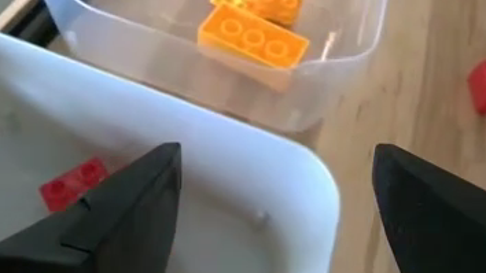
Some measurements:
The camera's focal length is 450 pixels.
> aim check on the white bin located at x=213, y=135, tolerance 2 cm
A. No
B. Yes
A.
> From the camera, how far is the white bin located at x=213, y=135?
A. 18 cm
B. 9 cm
A.
